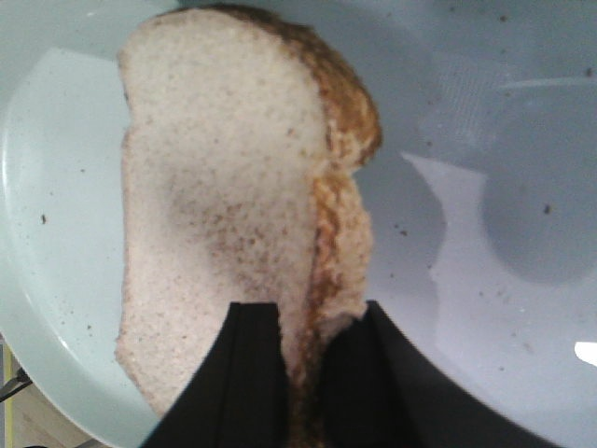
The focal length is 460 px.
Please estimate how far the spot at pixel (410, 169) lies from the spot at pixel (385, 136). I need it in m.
0.011 metres.
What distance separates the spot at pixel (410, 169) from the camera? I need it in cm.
12.4 centimetres.
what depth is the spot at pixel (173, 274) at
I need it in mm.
139 millimetres.
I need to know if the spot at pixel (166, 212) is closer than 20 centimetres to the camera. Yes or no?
Yes.
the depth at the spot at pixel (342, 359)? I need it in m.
0.089 metres.
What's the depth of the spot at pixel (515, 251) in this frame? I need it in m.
0.115 metres.
